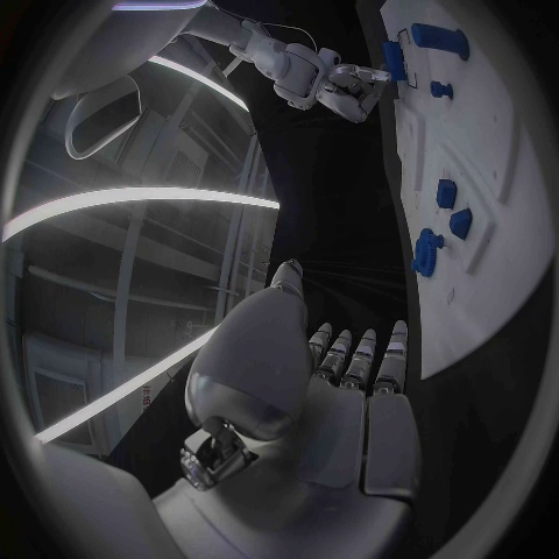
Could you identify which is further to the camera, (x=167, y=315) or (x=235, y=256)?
(x=235, y=256)

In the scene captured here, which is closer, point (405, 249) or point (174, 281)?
point (405, 249)

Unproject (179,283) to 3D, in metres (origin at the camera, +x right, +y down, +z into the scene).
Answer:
(-1.500, 0.040, 2.069)

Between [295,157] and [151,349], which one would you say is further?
[151,349]

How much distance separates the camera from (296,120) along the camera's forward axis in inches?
40.42

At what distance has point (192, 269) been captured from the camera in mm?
2145

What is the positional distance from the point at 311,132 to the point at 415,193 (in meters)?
1.146

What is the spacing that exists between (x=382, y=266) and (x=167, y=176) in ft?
9.211

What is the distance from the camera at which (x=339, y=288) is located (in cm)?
110.3

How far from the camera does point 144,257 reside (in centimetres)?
155.6

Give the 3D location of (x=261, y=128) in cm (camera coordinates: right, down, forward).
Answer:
(-19.8, -117.4, 127.2)

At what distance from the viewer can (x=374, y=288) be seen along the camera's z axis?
0.941 metres

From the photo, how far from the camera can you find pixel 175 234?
1.970 meters

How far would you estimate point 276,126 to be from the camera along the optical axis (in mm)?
1168

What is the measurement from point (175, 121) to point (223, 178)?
122.3cm

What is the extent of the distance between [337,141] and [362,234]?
23.97 inches

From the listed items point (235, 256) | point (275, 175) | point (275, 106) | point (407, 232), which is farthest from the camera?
point (235, 256)

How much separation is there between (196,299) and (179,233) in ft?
2.808

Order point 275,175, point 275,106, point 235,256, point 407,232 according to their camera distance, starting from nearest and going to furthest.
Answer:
point 407,232 < point 275,106 < point 275,175 < point 235,256

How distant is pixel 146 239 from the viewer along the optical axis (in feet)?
5.082

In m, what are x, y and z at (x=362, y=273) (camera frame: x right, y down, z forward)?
(0.592, -0.041, 1.081)

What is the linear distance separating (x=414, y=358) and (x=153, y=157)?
2910mm

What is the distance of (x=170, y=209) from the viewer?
1.865 metres
